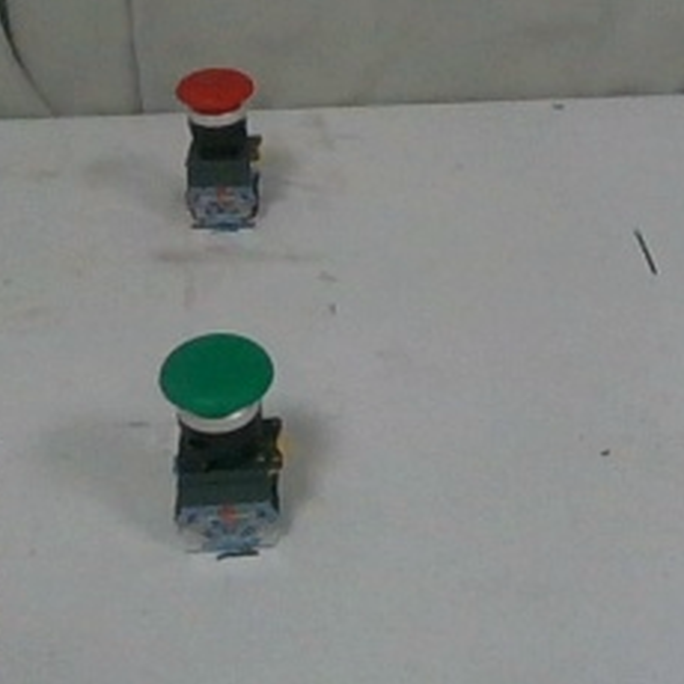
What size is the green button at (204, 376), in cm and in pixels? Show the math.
Physical size ~ 3.7 cm
Opposite edges: (162, 376), (272, 376)
Size in pixels = 272 - 162 = 110 px
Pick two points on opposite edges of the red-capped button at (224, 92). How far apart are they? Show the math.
Physical size ~ 3.7 cm
Opposite edges: (176, 92), (251, 92)
Size in pixels = 251 - 176 = 75 px
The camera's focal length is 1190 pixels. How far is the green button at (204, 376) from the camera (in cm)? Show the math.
Distance = focal length * physical size / size in pixels = 1190 * 3.7 / 110 = 40.0 cm
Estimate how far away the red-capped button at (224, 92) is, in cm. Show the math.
Distance = focal length * physical size / size in pixels = 1190 * 3.7 / 75 = 58.7 cm
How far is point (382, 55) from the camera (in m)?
0.697
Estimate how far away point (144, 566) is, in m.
0.423
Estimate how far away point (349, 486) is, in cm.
45.4
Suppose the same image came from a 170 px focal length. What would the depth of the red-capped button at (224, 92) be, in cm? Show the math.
Distance = focal length * physical size / size in pixels = 170 * 3.7 / 75 = 8.4 cm
